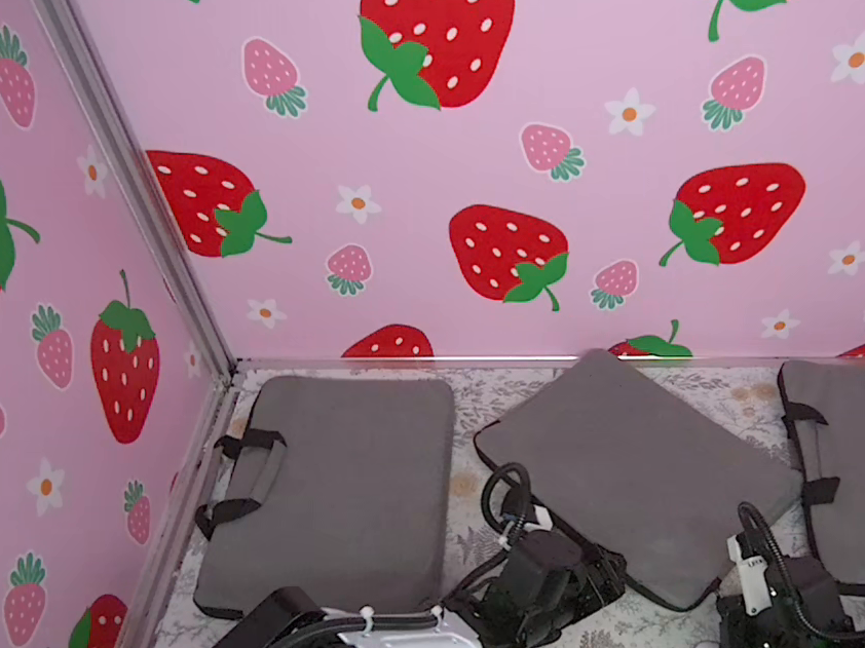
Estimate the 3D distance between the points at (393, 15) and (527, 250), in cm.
35.8
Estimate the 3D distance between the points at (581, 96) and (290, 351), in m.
0.637
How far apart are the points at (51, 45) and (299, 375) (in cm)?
52.8
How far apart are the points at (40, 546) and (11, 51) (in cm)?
52.3
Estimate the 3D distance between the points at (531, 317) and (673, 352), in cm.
25.5
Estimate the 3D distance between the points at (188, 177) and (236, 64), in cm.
17.9
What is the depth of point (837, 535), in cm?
100.6
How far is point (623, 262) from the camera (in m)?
1.132
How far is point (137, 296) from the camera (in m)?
1.008
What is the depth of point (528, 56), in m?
0.903
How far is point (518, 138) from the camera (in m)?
0.985
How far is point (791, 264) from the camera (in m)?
1.127
